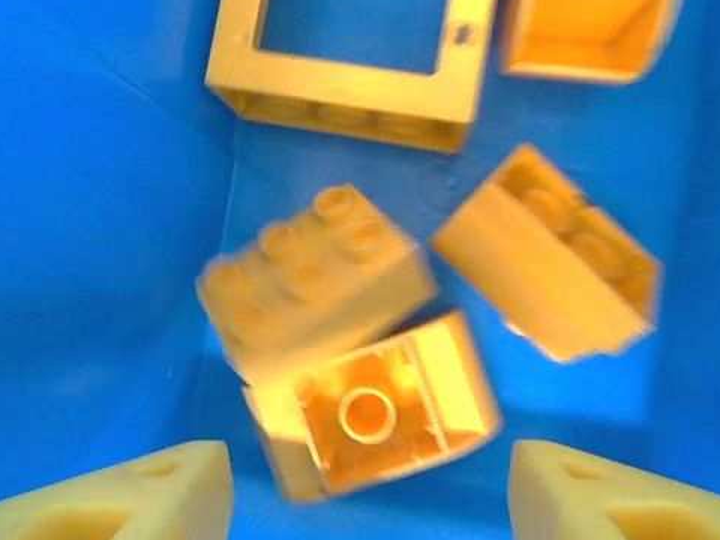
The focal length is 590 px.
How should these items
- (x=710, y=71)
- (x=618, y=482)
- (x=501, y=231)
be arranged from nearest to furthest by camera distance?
1. (x=618, y=482)
2. (x=501, y=231)
3. (x=710, y=71)

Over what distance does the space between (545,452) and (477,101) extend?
0.356 ft

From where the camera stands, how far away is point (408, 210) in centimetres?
16.5

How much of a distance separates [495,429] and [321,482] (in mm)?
45

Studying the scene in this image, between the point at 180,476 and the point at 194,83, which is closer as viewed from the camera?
the point at 180,476

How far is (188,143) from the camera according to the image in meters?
0.14

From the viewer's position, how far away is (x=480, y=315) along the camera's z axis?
16.4 cm

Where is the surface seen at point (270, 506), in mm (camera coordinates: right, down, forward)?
(-25, 66, 166)

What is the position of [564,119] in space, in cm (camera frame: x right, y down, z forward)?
(5.7, -4.2, 16.2)

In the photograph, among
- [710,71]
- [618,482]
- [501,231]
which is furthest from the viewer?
[710,71]

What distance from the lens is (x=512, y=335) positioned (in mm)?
163

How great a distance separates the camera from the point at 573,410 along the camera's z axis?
161mm

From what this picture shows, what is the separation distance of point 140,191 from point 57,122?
2.9 cm

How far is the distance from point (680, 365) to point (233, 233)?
0.13m

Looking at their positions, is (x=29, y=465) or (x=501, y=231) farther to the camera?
(x=501, y=231)

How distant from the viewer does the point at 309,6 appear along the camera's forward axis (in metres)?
0.17

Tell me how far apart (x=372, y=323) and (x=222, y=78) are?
0.223 ft

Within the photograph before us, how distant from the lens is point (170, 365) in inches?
5.68

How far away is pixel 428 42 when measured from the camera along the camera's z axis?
6.45 inches

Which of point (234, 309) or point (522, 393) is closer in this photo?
point (234, 309)

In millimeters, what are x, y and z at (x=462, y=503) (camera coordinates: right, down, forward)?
(28, 64, 163)

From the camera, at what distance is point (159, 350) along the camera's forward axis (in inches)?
5.40

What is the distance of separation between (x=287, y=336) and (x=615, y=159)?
102 millimetres
